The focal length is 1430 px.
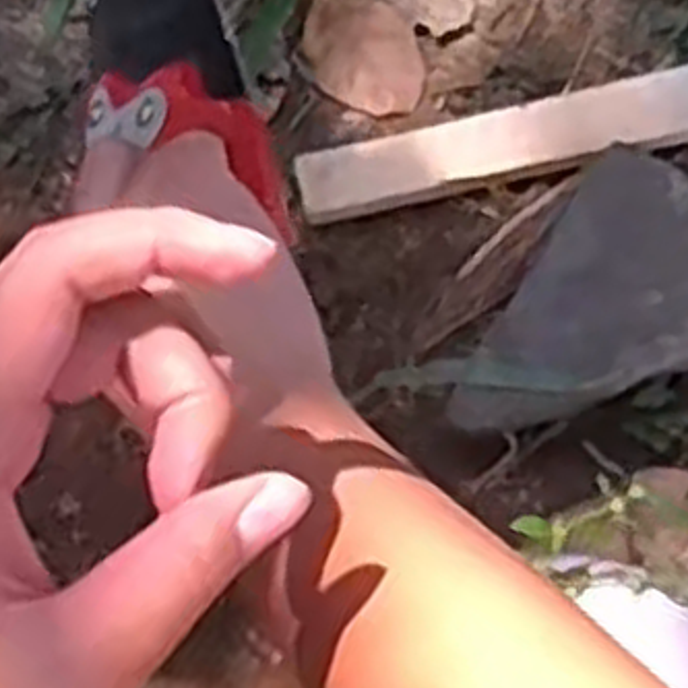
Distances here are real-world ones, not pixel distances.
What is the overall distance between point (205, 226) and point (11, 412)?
5.9 centimetres

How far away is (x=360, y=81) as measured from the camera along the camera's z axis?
0.85m

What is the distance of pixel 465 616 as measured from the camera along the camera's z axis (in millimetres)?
348

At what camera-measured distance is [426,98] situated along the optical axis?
0.83 metres

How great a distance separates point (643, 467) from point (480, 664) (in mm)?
424

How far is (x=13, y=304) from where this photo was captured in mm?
288

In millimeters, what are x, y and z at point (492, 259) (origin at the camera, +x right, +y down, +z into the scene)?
(82, -47, 797)

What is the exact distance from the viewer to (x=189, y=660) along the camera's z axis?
74.0 centimetres

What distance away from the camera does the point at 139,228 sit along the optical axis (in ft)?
0.99

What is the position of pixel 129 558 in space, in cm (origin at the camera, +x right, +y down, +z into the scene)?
(-4.5, 4.5, 30.0)

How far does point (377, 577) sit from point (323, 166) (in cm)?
46.2

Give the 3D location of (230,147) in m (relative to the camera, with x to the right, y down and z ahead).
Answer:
(-0.042, -0.072, 0.517)

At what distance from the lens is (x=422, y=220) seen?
820mm

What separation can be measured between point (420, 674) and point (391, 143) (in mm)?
499

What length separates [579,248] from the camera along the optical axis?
73.2 centimetres

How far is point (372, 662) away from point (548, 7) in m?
0.57

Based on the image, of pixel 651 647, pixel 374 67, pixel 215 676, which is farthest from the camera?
pixel 374 67

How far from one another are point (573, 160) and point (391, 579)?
1.548 feet

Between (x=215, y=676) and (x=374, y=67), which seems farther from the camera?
(x=374, y=67)

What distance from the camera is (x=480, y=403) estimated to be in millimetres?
715

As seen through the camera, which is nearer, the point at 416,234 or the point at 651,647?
the point at 651,647

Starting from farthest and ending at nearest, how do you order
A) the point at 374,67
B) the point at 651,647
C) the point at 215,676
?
the point at 374,67 → the point at 215,676 → the point at 651,647
